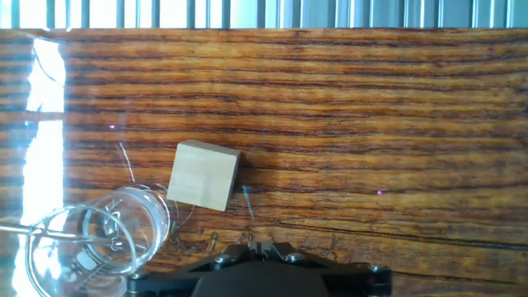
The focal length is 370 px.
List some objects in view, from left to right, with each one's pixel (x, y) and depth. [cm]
1. clear glass cup: [91, 247]; 39.6 cm
2. light wooden block: [204, 174]; 36.5 cm

